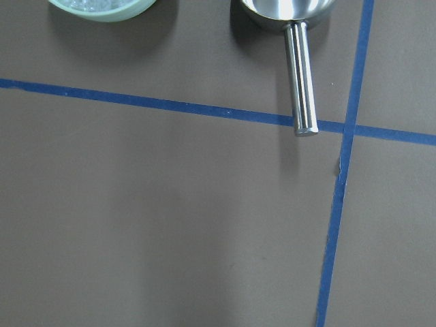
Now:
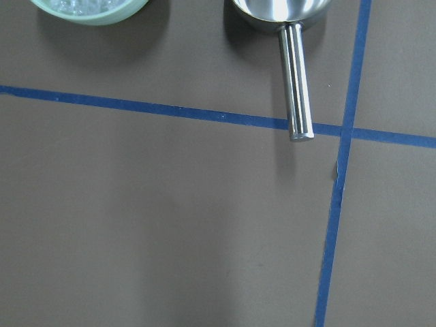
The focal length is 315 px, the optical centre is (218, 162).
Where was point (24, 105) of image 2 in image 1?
[34, 100]
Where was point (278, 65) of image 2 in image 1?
[283, 63]
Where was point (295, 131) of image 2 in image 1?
[300, 125]
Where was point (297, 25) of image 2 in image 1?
[302, 24]
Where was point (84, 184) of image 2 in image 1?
[91, 177]
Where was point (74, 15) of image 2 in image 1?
[85, 11]
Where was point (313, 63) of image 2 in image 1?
[316, 61]
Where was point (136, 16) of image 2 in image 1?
[145, 14]
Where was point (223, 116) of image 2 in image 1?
[228, 112]
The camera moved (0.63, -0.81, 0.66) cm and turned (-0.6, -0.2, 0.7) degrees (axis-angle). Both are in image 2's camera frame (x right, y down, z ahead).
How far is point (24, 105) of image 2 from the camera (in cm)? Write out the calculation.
Same point in image 1: (34, 100)
Lens distortion: small
Without the rotation = (34, 100) rotated by (0.6, 0.2, -0.7) degrees = (34, 99)
Disparity in x = 34 − 24 = 10 px
Pixels from centre = 34 − 218 = -184 px
Depth = (focal length × move right − pixels from centre × move ahead) ÷ disparity = (315 × 0.63 − (-184) × 0.66) ÷ 10 = (198.45 − (-121.44)) ÷ 10 = 319.89 ÷ 10 = 32.0 cm
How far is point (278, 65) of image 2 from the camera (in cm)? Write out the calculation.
Same point in image 1: (283, 63)
Lens distortion: small
Without the rotation = (283, 63) rotated by (0.6, 0.2, -0.7) degrees = (283, 58)
Disparity in y = 58 − 65 = -7 px, too small to triangulate
Estimated depth ≈ 30.2 cm
